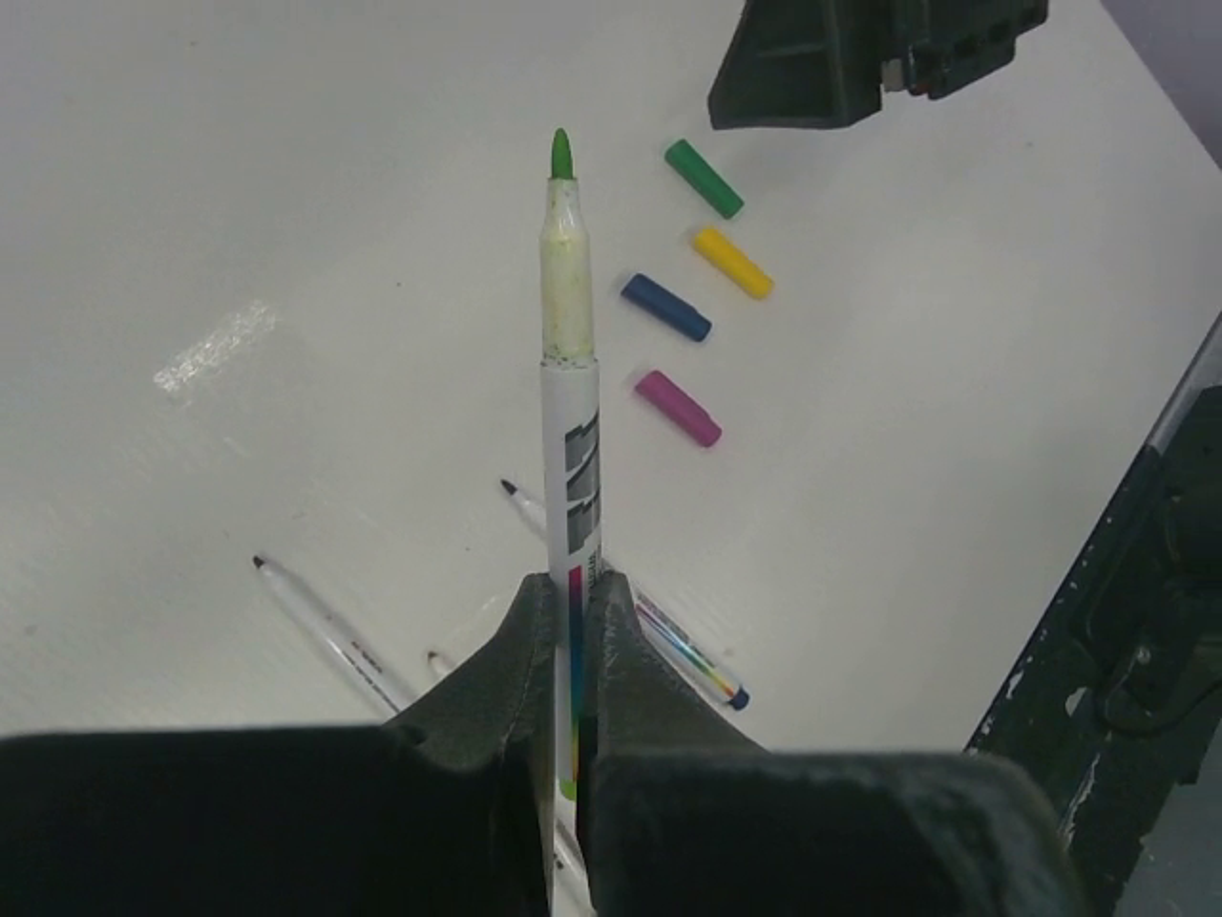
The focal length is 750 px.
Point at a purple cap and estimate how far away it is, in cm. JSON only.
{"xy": [655, 386], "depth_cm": 31.2}
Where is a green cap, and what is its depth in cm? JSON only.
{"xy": [684, 161], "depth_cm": 33.4}
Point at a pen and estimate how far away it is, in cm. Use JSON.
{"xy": [569, 367], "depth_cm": 12.3}
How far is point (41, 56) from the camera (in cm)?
25.4
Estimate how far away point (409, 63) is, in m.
0.30
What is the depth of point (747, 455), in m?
0.33
